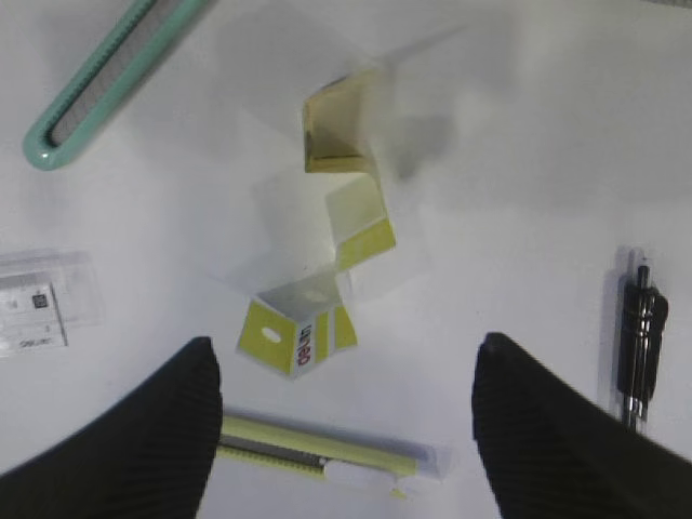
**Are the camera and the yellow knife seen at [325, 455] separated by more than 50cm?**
No

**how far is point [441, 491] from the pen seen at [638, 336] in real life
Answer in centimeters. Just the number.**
10.3

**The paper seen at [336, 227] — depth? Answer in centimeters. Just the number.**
19.8

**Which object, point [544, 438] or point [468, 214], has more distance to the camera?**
point [468, 214]

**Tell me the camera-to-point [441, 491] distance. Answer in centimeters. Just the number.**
22.8

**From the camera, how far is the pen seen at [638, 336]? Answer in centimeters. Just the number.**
20.1

